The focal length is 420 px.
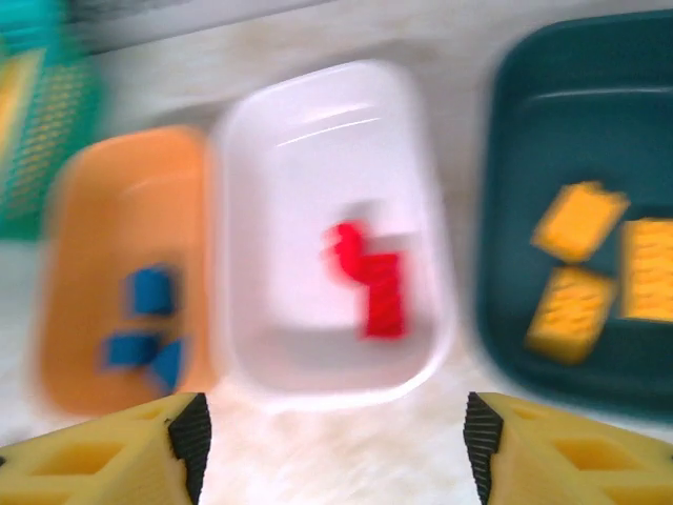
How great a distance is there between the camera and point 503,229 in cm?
31.0

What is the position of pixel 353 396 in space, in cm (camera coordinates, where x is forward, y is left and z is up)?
(25.7, -1.1, -8.6)

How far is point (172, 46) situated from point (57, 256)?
27.0 centimetres

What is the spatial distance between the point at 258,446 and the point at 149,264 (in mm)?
203

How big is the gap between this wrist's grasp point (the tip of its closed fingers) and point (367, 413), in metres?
0.239

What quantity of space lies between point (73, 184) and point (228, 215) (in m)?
0.170

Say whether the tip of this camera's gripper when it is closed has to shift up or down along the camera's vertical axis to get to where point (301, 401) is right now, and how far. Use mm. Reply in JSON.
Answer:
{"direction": "down", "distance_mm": 58}

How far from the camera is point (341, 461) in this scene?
31.3 cm

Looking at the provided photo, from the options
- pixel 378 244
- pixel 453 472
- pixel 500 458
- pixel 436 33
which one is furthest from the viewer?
pixel 436 33

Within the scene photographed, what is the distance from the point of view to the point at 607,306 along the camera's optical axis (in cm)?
27.9

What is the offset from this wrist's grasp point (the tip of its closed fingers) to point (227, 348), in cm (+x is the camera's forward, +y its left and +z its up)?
(20.5, 7.9, -3.1)

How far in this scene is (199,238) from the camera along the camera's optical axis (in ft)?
1.299

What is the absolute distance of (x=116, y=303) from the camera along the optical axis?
1.335 ft

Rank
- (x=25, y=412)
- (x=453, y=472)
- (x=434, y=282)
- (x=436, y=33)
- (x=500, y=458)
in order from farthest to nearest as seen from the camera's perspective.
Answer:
1. (x=25, y=412)
2. (x=436, y=33)
3. (x=453, y=472)
4. (x=434, y=282)
5. (x=500, y=458)

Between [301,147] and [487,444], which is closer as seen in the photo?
[487,444]

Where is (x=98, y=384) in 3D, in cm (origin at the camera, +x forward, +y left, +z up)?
(37.5, 21.8, -11.7)

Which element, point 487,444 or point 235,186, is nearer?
point 487,444

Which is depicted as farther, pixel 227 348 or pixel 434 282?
pixel 227 348

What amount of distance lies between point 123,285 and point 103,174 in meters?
0.111

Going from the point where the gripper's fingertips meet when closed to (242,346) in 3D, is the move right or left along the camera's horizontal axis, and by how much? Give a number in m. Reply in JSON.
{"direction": "left", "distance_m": 0.072}

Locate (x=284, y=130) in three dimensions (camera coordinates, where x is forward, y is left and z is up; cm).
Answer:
(36.5, 4.6, 11.1)

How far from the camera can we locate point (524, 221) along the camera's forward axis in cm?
30.7

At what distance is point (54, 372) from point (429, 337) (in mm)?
315

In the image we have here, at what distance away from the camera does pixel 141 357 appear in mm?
352

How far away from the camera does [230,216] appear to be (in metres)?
0.336

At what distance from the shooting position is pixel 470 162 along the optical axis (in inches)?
13.16

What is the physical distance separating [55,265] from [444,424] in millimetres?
354
